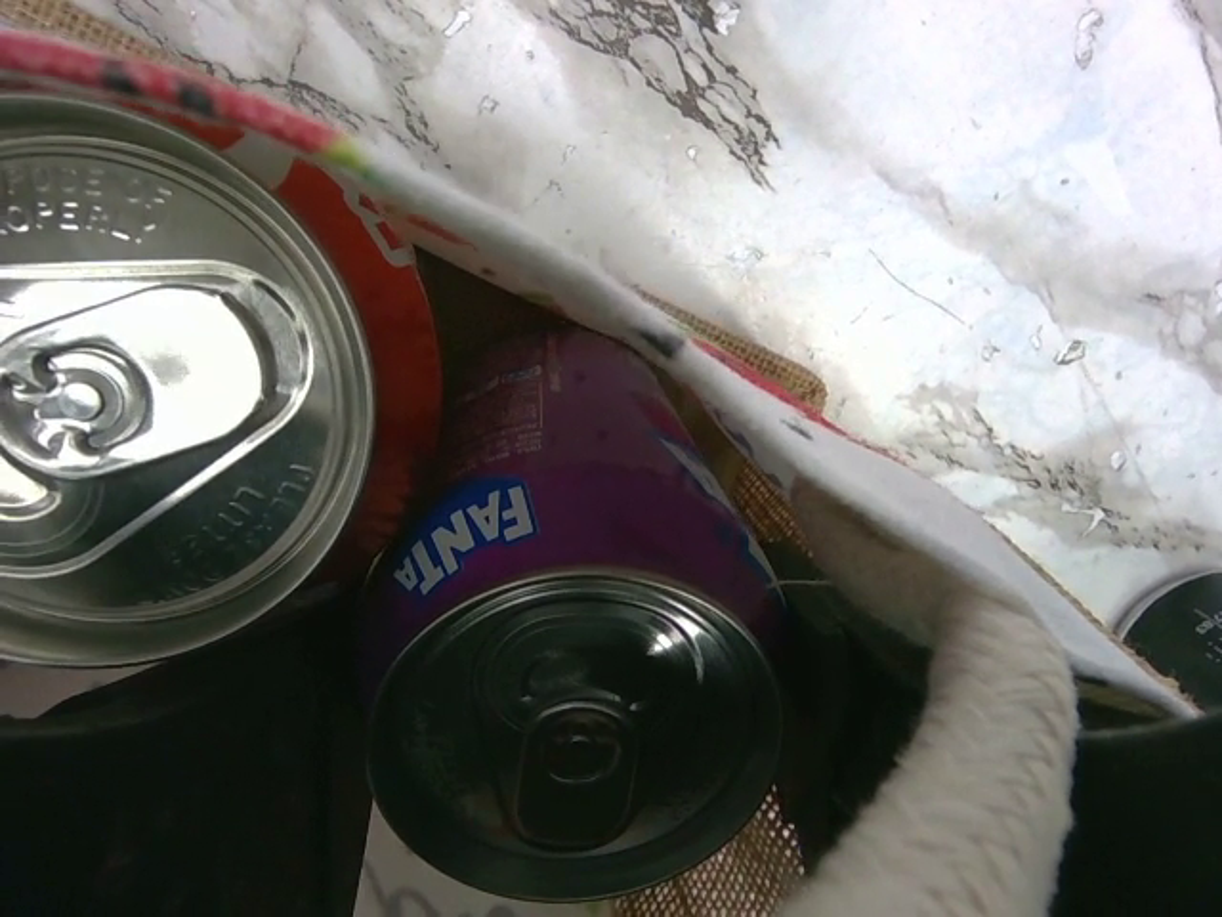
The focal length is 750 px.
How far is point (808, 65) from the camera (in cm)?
17.3
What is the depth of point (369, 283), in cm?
9.7
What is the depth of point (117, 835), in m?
0.052
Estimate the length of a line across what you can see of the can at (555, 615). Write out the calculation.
True size ≈ 5.3 cm
Edge pixels: (363, 615), (781, 615)
Size in pixels = 781 - 363 = 418 px
